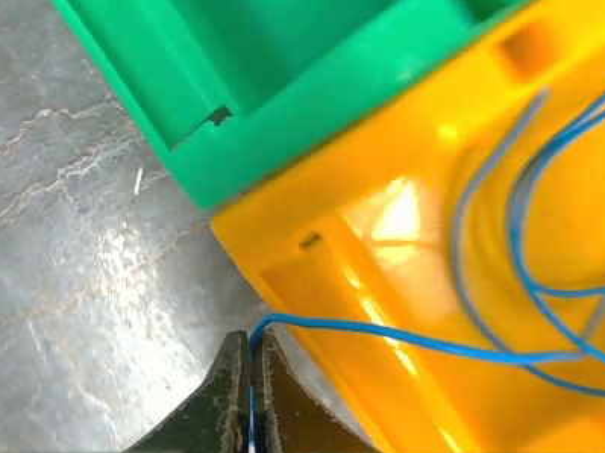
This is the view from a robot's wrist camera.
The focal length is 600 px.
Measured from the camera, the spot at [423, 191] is 0.159 meters away.
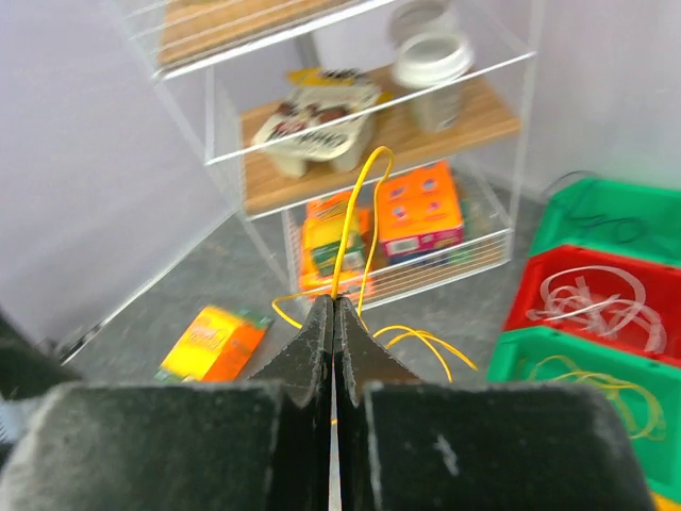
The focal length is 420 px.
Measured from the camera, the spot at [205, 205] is 0.846 meters away.
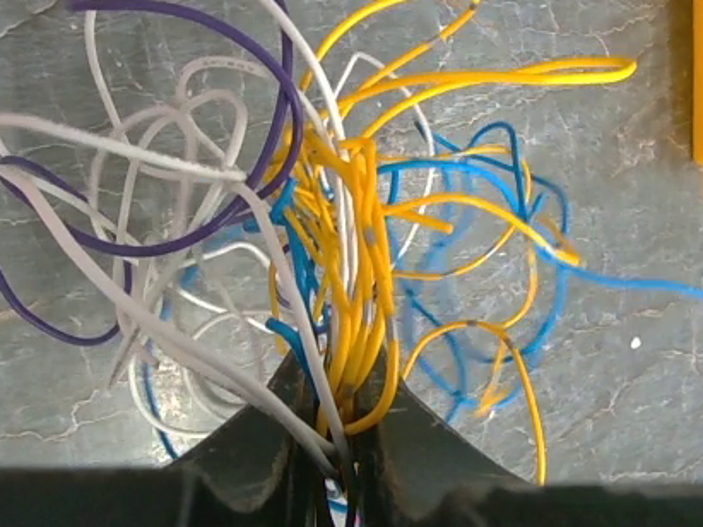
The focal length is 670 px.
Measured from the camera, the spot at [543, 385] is 0.315 meters away.
